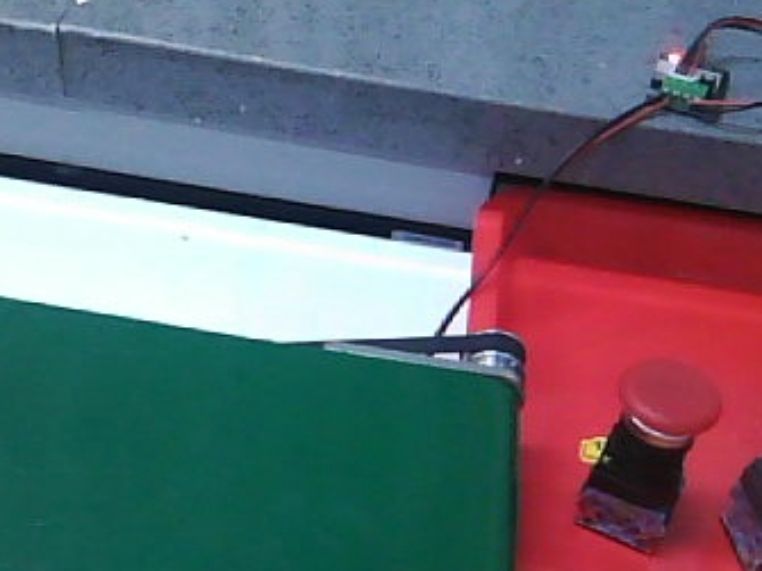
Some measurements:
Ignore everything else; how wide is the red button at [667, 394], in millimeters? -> 37 mm
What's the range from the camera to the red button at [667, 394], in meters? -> 0.420 m
